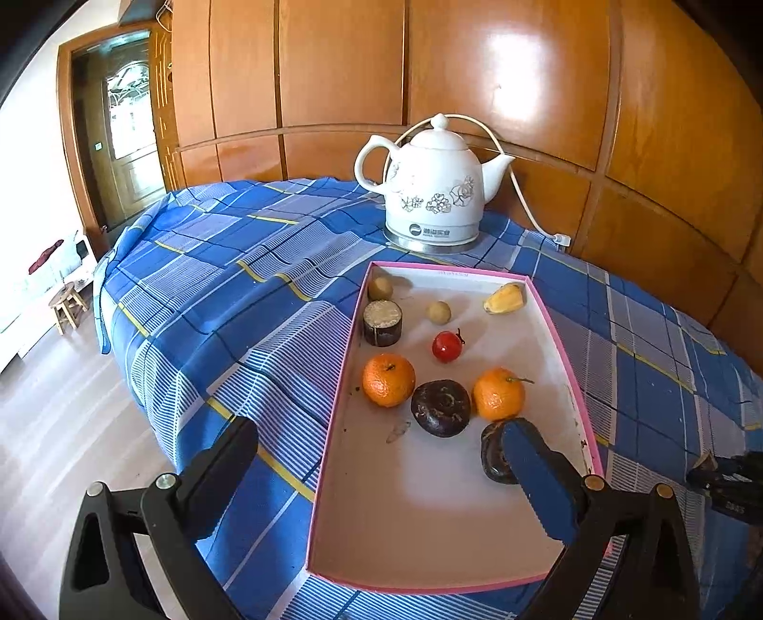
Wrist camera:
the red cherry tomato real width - 29 mm
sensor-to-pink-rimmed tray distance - 161 mm
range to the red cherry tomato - 244 mm
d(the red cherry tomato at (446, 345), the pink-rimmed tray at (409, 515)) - 140 mm
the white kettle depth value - 346 mm
